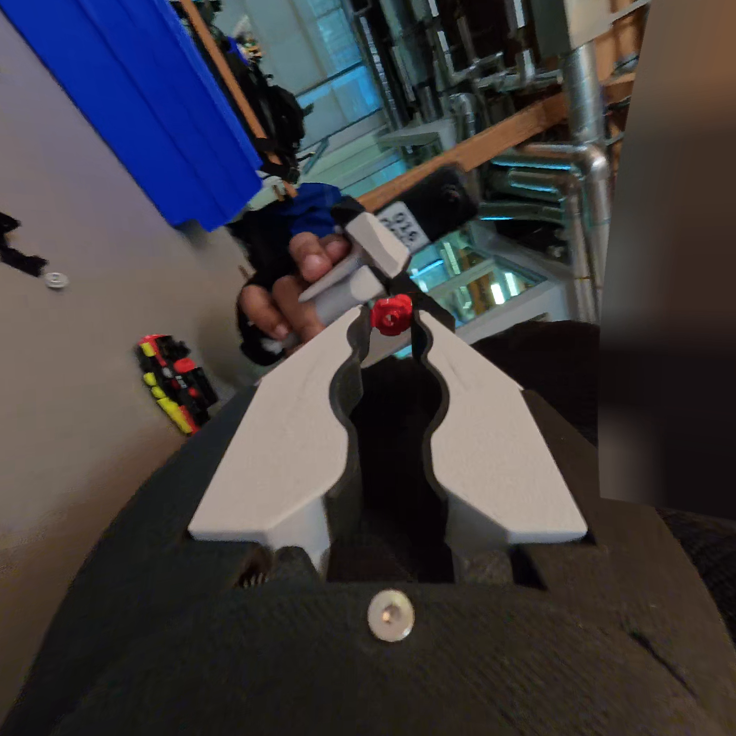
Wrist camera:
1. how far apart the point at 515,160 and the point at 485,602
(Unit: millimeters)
Approximately 3544 mm.
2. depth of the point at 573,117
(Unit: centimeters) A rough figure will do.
Approximately 236 cm.
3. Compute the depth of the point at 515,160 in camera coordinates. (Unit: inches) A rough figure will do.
Approximately 116 in.
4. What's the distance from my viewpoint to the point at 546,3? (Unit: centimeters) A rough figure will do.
Approximately 206 cm.
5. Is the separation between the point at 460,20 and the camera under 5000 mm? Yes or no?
Yes.
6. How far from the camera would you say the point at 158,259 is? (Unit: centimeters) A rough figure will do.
Approximately 33 cm.
